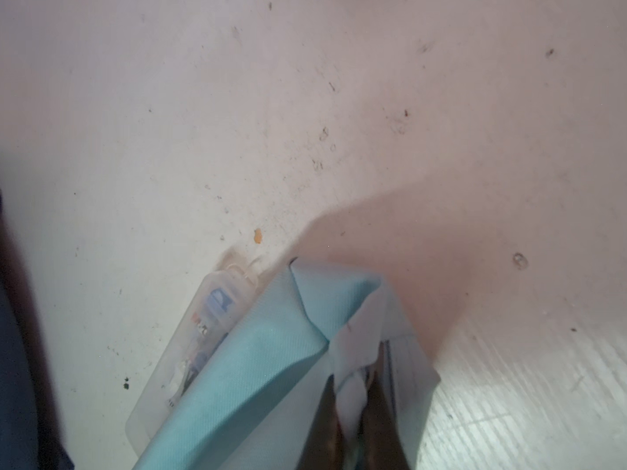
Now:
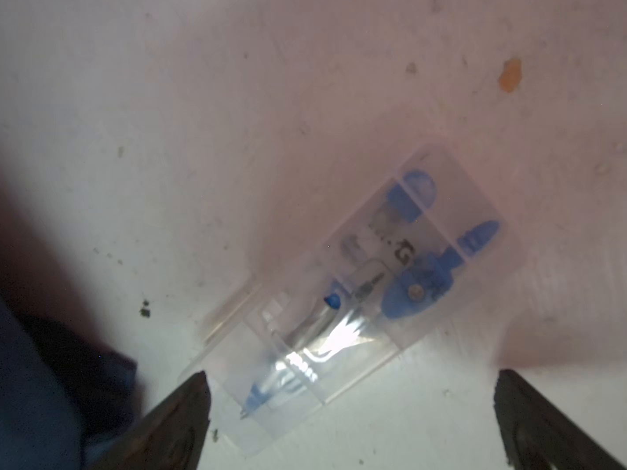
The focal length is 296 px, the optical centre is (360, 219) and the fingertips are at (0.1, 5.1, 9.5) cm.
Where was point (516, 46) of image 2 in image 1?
[257, 222]
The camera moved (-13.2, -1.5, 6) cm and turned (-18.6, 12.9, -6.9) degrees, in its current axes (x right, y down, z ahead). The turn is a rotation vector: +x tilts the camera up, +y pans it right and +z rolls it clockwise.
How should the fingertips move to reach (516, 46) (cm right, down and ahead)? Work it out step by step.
Match in image 1: (257, 222)
Lens distortion: small
Without the rotation = (257, 222) rotated by (18.6, -12.9, 6.9) degrees = (171, 97)
Parallax in x = 171 - 516 = -345 px
Pixels from centre = 171 - 360 = -189 px
Depth = (focal length * move right - pixels from centre * move ahead) / parallax = (296 * (-13.2) - (-189) * 6) / (-345) = (-3907.2 - (-1134)) / (-345) = -2773.2 / (-345) = 8.0 cm
Right of the camera ≈ 4.3 cm
Down from the camera ≈ -4.4 cm
From the fingertips = (right, down, depth) - fingertips = (4.3, -4.4, 8.0) - (0.1, 5.1, 9.5) = (4.2, -9.5, -1.5) cm
Between the fingers? no
